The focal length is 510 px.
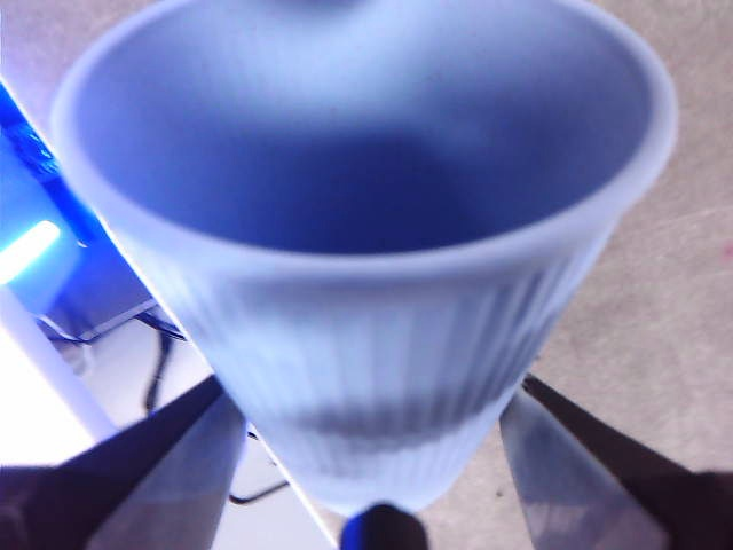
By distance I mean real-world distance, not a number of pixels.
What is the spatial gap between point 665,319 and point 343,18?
25.1cm

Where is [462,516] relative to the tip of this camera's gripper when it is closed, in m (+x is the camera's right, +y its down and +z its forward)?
(0.046, 0.102, 0.139)

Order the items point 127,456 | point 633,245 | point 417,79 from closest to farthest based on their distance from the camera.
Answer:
point 127,456
point 417,79
point 633,245

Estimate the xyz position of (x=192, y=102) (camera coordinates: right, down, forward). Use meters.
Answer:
(-0.033, -0.031, 0.093)

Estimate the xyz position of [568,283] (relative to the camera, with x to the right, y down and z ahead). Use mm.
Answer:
(25, 1, 68)

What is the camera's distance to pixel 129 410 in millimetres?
1078

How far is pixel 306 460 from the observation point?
100 millimetres

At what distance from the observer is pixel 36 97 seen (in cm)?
17.5

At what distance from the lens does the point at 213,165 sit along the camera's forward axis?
0.328ft

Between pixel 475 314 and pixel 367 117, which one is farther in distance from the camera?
pixel 367 117

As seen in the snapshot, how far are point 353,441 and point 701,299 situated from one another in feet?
0.86

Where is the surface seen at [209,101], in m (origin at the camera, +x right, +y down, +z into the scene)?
(-0.031, -0.032, 0.096)

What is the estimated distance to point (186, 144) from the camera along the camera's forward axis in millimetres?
93

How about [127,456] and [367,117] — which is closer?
[127,456]

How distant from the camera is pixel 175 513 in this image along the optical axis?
0.09m

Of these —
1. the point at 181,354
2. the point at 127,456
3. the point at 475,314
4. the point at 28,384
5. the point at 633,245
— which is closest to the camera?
the point at 475,314

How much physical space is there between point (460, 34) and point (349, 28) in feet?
0.07

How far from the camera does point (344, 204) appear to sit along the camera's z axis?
0.408 feet

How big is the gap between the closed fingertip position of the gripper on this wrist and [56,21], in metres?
0.16

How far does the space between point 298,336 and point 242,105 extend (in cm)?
5.8

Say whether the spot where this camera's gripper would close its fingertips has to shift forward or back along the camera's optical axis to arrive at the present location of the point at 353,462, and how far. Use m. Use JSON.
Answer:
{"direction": "back", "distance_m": 0.039}

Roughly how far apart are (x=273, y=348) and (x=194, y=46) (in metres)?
0.06

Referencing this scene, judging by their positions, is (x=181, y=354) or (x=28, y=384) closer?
(x=28, y=384)

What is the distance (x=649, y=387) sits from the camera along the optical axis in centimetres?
28.6

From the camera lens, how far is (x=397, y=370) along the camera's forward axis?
0.226ft

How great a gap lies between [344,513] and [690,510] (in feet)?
0.27

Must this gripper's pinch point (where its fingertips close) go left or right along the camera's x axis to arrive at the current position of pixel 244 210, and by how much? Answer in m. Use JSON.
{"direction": "left", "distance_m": 0.028}
